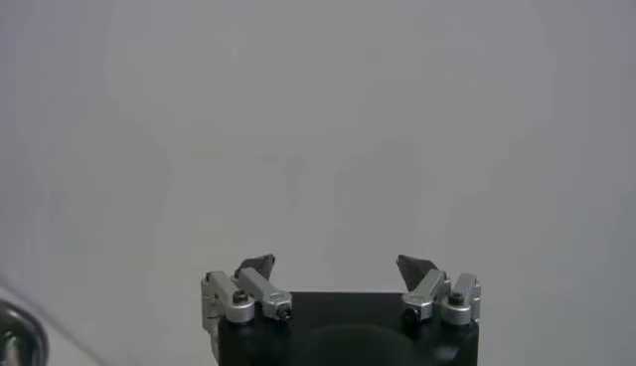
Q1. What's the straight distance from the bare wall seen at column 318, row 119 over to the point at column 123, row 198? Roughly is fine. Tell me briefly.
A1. About 399 millimeters apart.

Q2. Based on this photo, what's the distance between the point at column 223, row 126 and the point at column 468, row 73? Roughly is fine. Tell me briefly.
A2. Roughly 323 millimeters in a straight line.

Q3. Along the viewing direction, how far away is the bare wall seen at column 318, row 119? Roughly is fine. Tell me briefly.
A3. 401 millimeters.

